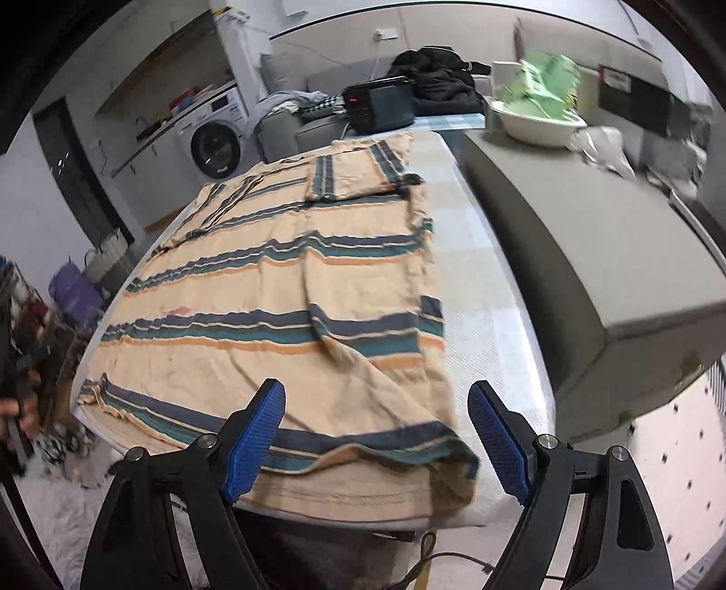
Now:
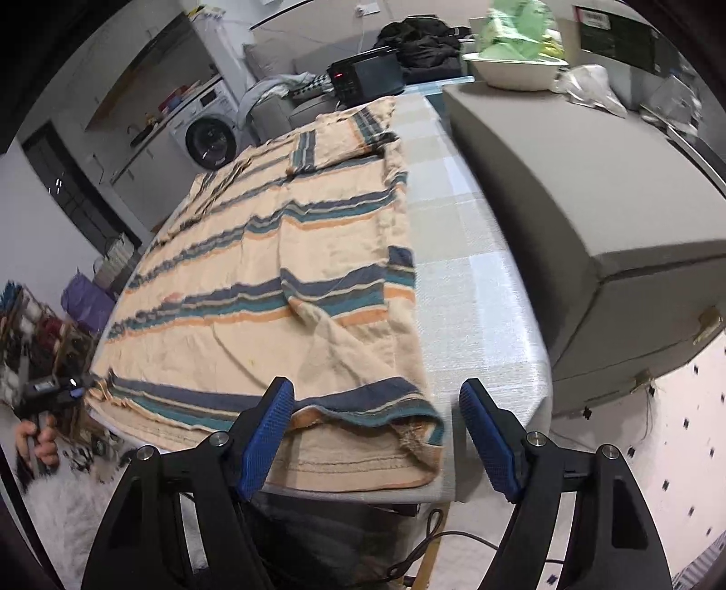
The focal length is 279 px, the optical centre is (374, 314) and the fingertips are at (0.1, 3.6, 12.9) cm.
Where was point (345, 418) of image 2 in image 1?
[385, 456]
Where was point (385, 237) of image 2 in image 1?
[416, 285]
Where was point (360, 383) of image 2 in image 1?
[399, 424]
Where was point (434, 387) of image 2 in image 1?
[464, 429]
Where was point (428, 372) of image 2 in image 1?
[458, 415]
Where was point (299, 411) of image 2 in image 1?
[338, 448]
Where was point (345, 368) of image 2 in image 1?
[385, 410]
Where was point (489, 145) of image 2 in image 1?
[510, 200]
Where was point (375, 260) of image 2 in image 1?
[407, 308]
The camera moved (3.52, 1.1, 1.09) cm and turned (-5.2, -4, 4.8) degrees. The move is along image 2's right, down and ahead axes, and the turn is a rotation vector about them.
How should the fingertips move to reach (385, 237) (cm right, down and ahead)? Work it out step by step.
Same point in image 1: (416, 285)
Lens distortion: small
With the camera's turn undone = (416, 285) rotated by (5.2, 4, -4.8) degrees = (433, 254)
Parallax in x = 433 - 385 = 48 px
Pixels from centre = 433 - 374 = 59 px
Depth = (focal length · move right - pixels from centre · move ahead) / parallax = (279 · 3.52 - 59 · 1.09) / 48 = (982.08 - 64.31) / 48 = 917.77 / 48 = 19.1 cm
Right of the camera ≈ 0.8 cm
Down from the camera ≈ -5.5 cm
Offset = (right, down, depth) - fingertips = (0.8, -5.5, 19.1) - (0.1, 3.6, 12.9) = (0.7, -9.1, 6.2) cm
Would the fingertips close on that exact spot? no
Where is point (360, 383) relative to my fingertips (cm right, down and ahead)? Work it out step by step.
Same point in image 1: (399, 424)
Lens distortion: small
With the camera's turn undone = (399, 424) rotated by (5.2, 4, -4.8) degrees = (426, 393)
Parallax in x = 426 - 360 = 66 px
Pixels from centre = 426 - 374 = 52 px
Depth = (focal length · move right - pixels from centre · move ahead) / parallax = (279 · 3.52 - 52 · 1.09) / 66 = (982.08 - 56.68) / 66 = 925.4 / 66 = 14.0 cm
Right of the camera = (x - centre x) · depth / focal length = (360 - 374) · 14.0 / 279 = -0.7 cm
Down from the camera = (y - centre y) · depth / focal length = (383 - 314) · 14.0 / 279 = 3.5 cm
Offset = (right, down, depth) - fingertips = (-0.7, 3.5, 14.0) - (0.1, 3.6, 12.9) = (-0.8, -0.1, 1.1) cm
Would the fingertips close on that exact spot? maybe
